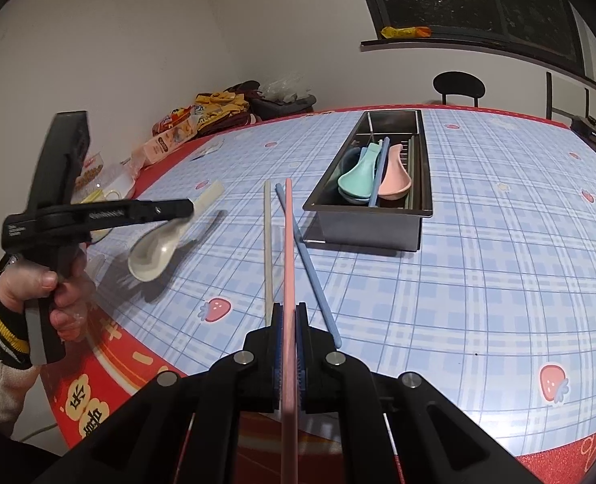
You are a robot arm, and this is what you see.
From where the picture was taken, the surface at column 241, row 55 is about 1133 mm away.
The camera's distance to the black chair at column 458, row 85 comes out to 736 mm.
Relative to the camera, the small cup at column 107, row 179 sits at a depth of 443 mm.
